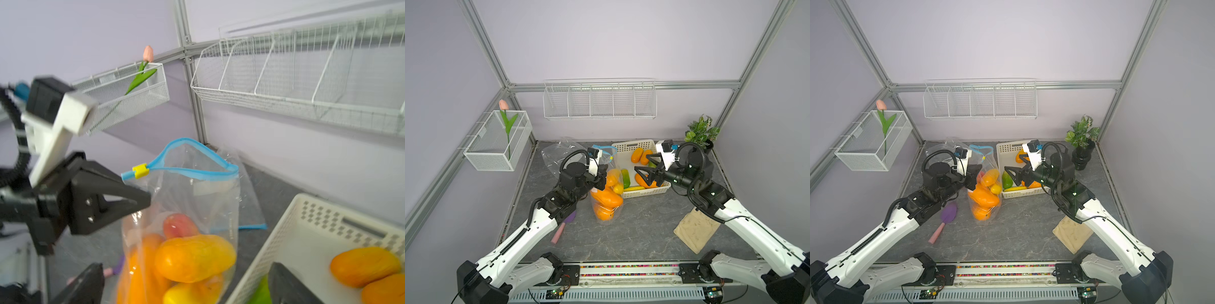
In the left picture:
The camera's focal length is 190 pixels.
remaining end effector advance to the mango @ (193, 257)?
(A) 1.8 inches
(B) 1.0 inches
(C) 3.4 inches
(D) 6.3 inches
(C)
